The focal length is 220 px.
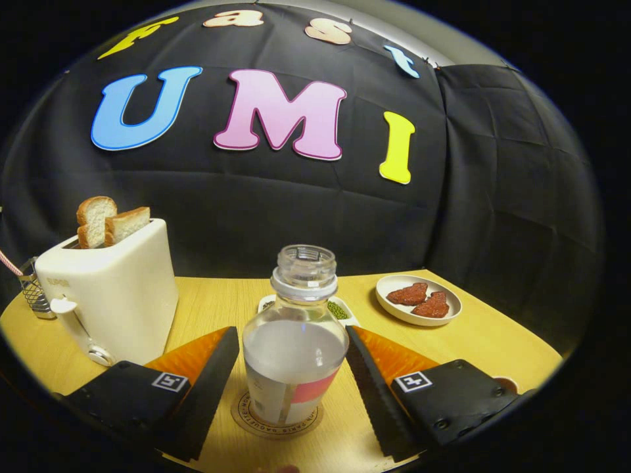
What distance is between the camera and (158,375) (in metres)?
0.055

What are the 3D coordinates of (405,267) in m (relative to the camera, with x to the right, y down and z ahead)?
(0.374, 0.140, 0.827)

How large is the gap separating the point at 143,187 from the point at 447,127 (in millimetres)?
1242

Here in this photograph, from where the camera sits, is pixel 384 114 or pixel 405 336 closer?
pixel 405 336

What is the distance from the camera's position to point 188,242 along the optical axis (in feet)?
1.490

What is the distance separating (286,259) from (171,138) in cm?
50.8

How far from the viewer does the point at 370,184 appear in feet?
2.100

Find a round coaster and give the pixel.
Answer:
[248,419]

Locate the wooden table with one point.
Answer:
(482, 341)

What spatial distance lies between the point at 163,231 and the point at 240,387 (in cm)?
25.1

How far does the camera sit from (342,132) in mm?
558

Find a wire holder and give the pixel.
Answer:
(34, 289)

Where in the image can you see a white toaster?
(113, 295)

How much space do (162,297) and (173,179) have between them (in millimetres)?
333

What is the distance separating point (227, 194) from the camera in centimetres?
47.2

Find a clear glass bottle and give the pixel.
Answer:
(296, 347)

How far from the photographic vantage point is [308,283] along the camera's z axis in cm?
9.9

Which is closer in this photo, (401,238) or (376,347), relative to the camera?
(376,347)

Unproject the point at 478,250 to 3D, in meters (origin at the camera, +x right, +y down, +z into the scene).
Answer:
(0.710, 0.059, 0.739)

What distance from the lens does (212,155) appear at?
433 mm

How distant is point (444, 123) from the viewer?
0.780 meters

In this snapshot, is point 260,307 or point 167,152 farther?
point 167,152

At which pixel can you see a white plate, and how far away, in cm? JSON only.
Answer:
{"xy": [396, 309], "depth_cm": 33.8}
